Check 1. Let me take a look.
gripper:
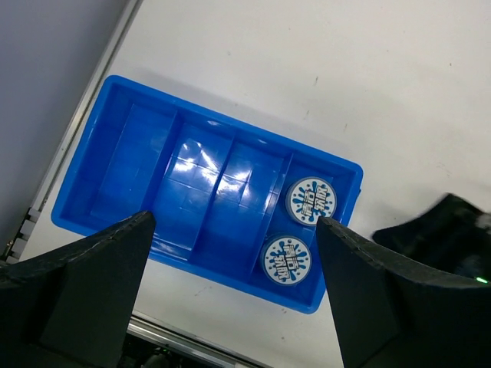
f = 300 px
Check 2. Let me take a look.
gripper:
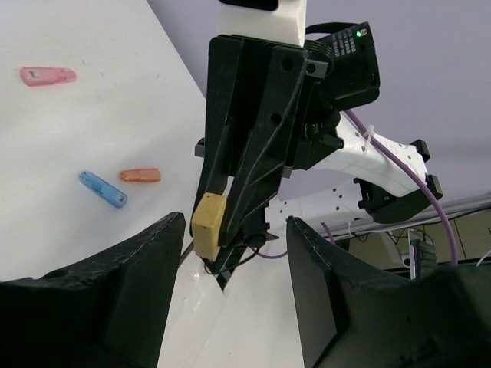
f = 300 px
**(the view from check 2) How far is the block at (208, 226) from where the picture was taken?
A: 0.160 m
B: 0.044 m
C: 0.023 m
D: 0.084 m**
A

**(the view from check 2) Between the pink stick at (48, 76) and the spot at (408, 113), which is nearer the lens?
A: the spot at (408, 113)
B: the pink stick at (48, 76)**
B

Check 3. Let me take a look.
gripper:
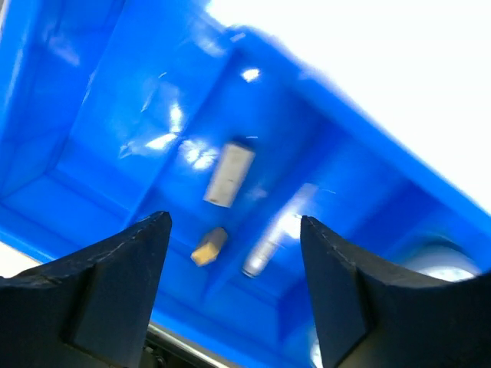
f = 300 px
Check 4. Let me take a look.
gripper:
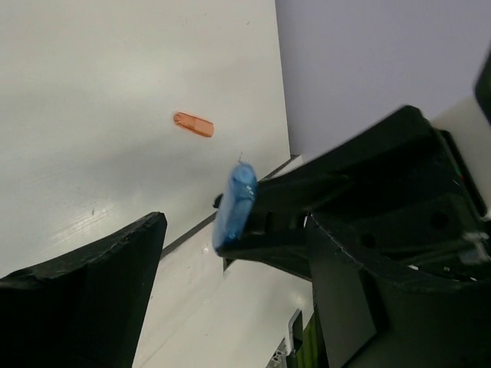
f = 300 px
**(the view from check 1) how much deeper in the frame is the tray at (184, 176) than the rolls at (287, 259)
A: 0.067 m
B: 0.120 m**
A

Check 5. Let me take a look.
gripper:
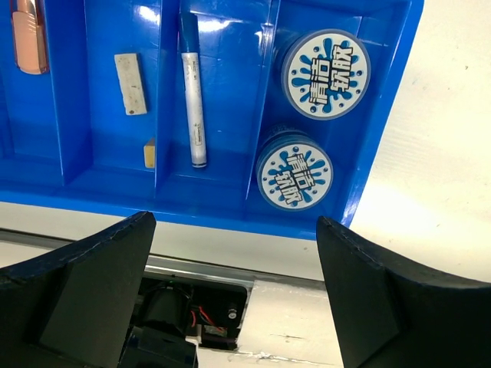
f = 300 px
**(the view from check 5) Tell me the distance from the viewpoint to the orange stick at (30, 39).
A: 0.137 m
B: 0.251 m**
B

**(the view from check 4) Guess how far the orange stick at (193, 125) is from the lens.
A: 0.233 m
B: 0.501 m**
B

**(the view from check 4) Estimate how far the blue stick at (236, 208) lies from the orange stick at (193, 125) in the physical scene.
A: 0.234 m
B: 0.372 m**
B

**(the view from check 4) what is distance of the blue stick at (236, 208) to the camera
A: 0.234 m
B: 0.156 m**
B

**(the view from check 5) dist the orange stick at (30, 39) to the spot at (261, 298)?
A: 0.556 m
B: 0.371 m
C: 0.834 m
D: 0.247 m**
B

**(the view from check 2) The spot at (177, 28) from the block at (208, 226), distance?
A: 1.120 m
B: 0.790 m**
B

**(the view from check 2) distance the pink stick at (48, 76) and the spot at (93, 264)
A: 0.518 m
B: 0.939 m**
A

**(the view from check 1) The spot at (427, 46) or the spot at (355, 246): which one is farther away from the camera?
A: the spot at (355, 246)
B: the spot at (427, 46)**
B

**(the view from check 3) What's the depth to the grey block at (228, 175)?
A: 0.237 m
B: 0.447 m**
A

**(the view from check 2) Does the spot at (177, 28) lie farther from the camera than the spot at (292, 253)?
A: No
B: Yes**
B

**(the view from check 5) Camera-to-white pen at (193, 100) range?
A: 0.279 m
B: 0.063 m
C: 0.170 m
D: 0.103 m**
A

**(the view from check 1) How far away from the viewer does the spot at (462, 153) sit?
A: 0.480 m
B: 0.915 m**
A

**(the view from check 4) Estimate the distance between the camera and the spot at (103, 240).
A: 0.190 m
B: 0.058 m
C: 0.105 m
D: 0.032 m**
C

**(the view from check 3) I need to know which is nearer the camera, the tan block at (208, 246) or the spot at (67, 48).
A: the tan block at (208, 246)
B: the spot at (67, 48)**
B

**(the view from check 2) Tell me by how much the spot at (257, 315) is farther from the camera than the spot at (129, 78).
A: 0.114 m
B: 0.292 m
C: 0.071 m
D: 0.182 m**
A

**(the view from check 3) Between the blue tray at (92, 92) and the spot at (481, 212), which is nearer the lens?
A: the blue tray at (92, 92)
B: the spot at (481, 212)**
B

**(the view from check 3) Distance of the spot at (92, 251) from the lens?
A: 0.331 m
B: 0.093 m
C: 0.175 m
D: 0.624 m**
B

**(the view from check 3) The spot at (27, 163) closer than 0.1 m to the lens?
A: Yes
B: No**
B

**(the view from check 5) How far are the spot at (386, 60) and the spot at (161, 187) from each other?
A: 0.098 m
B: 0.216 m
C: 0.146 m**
B

